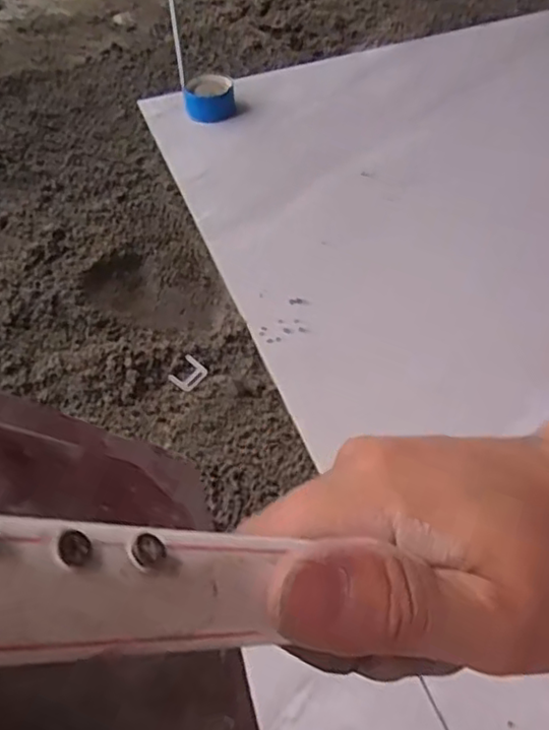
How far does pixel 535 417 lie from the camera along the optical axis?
61.3 cm

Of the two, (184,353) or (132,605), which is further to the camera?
(184,353)

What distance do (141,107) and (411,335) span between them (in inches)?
22.59

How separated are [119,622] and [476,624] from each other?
0.287ft

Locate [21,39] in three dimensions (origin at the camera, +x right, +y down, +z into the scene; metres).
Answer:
(-0.537, -0.692, 1.300)

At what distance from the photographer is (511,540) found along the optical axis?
17.4cm

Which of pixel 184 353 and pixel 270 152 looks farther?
pixel 270 152

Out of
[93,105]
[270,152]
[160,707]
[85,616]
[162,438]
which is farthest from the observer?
[93,105]

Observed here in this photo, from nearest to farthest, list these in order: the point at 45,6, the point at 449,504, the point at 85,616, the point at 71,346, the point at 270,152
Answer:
1. the point at 85,616
2. the point at 449,504
3. the point at 71,346
4. the point at 270,152
5. the point at 45,6

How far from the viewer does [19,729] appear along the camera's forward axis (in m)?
0.129

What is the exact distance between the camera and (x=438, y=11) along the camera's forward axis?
1127mm

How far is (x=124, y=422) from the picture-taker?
0.620 m

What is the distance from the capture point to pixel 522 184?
845 millimetres

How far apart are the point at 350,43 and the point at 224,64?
0.262 metres

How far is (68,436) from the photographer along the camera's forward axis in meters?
0.206

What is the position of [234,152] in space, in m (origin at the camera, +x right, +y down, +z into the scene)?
(-0.055, -0.290, 0.858)

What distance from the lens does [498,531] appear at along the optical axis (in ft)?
0.572

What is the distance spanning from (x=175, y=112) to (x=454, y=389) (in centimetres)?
58.6

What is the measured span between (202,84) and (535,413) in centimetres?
65.9

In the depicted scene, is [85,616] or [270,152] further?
[270,152]

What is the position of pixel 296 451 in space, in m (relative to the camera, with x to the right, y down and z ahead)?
(0.019, 0.077, 0.596)

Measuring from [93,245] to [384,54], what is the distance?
0.608 meters

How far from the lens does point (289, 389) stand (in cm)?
63.7
